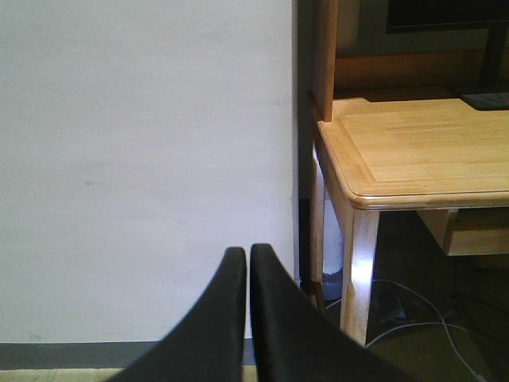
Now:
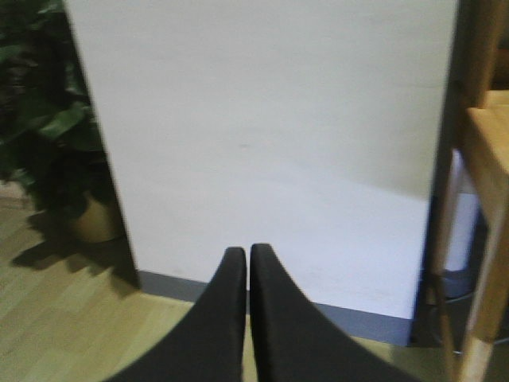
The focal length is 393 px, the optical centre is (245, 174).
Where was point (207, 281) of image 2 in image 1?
[75, 340]
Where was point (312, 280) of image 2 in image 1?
hidden
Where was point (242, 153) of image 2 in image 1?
[90, 191]
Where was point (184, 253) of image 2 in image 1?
[39, 314]
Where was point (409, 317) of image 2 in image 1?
hidden
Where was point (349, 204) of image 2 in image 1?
[218, 232]
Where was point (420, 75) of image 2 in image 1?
[266, 91]
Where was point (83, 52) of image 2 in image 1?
out of view
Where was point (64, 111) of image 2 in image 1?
out of view
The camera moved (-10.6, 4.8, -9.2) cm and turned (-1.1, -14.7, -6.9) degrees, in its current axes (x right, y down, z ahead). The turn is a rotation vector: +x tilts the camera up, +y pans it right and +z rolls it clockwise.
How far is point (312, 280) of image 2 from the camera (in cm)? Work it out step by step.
Match in image 1: hidden, so can't triangulate
Depth by eye ~ 118.1 cm
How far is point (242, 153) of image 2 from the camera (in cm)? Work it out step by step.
Match in image 1: (90, 191)
Lens distortion: small
Without the rotation = (90, 191) rotated by (1.1, 14.7, 6.9) degrees = (197, 171)
Parallax in x = 197 - 242 = -45 px
Pixels from centre = 197 - 245 = -48 px
Depth = (focal length * move right - pixels from centre * move ahead) / parallax = (393 * (-10.6) - (-48) * (-9.2)) / (-45) = (-4165.8 - 441.6) / (-45) = -4607.4 / (-45) = 102.4 cm
